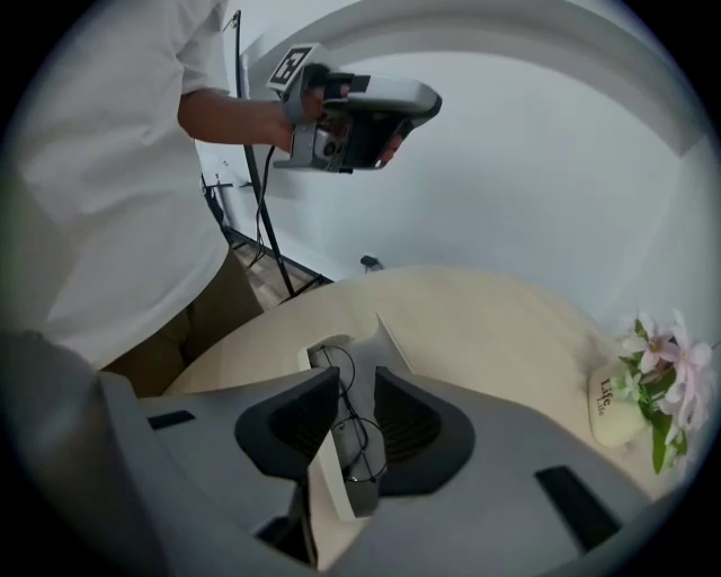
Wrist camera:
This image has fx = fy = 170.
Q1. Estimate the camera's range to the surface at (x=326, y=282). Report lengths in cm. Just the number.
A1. 132.9

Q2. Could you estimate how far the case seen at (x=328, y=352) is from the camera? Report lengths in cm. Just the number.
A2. 18.8

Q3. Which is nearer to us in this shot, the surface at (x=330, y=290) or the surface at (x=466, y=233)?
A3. surface at (x=330, y=290)

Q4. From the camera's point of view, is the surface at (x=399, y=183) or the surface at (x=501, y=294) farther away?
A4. surface at (x=399, y=183)

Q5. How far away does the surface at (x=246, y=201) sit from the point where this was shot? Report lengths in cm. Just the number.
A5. 142.5

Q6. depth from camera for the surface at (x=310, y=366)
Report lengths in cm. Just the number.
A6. 16.5

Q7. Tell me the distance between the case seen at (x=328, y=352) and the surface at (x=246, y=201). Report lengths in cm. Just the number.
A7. 189.9

